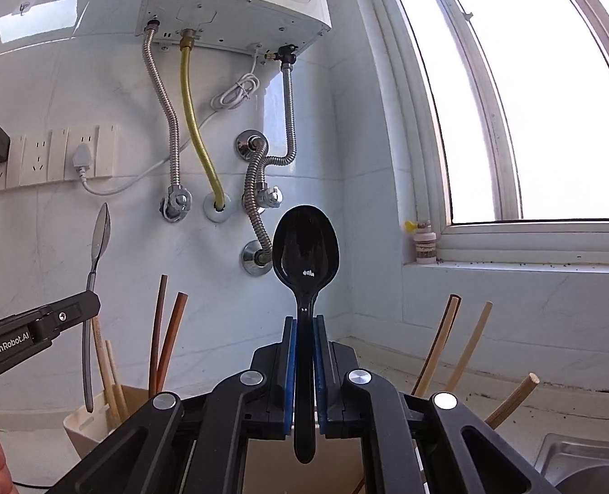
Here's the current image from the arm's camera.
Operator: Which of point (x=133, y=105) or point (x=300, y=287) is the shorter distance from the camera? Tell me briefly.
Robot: Between point (x=133, y=105) and point (x=300, y=287), the lens is nearest to point (x=300, y=287).
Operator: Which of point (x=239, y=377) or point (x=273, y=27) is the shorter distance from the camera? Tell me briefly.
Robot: Between point (x=239, y=377) and point (x=273, y=27), the lens is nearest to point (x=239, y=377).
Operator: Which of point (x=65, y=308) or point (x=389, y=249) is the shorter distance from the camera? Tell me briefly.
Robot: Between point (x=65, y=308) and point (x=389, y=249), the lens is nearest to point (x=65, y=308).
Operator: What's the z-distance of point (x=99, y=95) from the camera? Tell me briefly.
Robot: Point (x=99, y=95) appears at a camera distance of 12.6 in.
